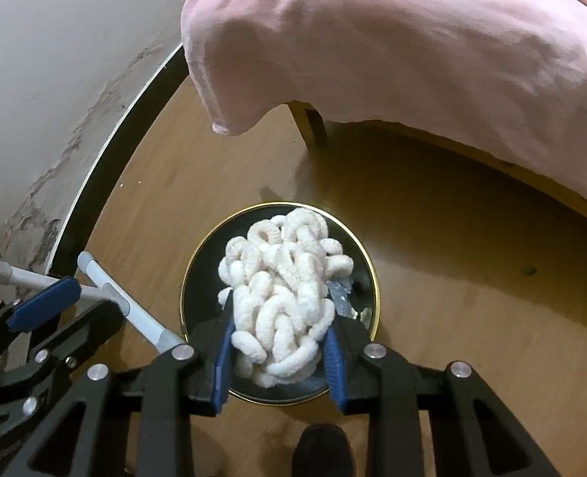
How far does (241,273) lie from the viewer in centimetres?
11.1

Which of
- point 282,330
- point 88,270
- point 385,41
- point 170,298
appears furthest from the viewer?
point 88,270

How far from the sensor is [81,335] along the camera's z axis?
0.299 ft

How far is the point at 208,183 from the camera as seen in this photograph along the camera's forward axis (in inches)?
26.43

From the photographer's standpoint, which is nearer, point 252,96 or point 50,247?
point 252,96

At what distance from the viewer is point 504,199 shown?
47.9 cm

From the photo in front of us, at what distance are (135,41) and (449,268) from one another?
1023 mm

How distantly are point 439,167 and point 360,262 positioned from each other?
37.4 centimetres

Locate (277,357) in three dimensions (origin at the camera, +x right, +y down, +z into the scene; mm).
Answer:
(-5, 39, 87)

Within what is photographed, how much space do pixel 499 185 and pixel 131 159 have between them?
1015mm

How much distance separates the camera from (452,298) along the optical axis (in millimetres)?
467

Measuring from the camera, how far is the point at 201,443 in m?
0.50

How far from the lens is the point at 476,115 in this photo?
0.742 ft

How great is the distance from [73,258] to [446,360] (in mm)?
1030

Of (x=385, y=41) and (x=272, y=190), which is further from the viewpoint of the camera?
(x=272, y=190)

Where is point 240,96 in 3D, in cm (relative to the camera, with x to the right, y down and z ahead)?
(-6.8, -18.8, 34.1)

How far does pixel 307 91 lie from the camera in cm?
30.2

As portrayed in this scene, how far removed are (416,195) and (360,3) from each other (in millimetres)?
424

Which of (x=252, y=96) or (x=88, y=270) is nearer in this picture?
(x=252, y=96)

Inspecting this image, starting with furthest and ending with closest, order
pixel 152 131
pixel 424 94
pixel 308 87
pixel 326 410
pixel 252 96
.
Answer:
pixel 152 131 → pixel 326 410 → pixel 252 96 → pixel 308 87 → pixel 424 94

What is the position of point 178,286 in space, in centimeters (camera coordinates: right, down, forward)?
(-26.5, 11.1, 61.7)

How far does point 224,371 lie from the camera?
0.07 meters
